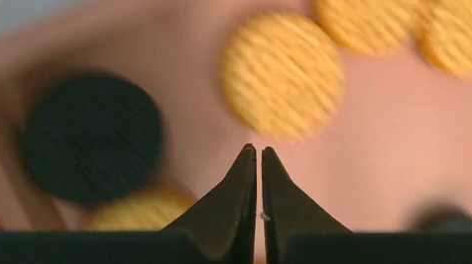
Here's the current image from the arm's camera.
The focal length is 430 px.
Suppose a toy car drives from the black cookie at pixel (93, 125) straight to the photo's right side. Does it have to cross the middle of the photo?
1. no
2. yes

2. yes

From the camera's view, does putting your hand on the right side of the black cookie at pixel (93, 125) and pushing move the black cookie at pixel (93, 125) toward the golden cookie at pixel (281, 70)?
1. yes
2. no

2. no

